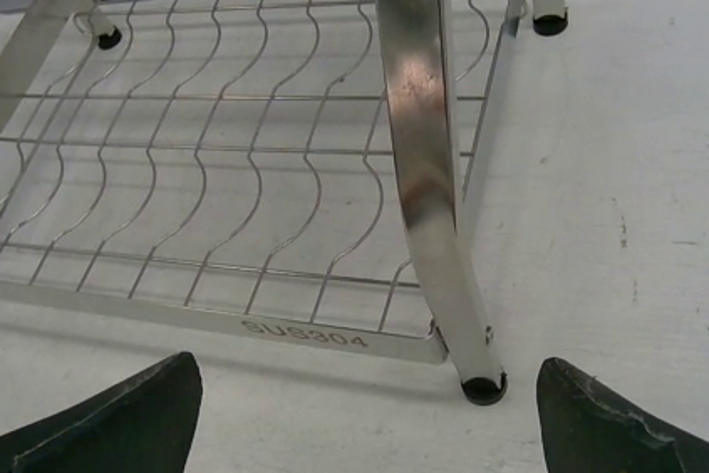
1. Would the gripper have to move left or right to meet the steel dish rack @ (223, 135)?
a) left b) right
a) left
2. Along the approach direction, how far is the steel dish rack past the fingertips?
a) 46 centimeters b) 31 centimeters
b) 31 centimeters
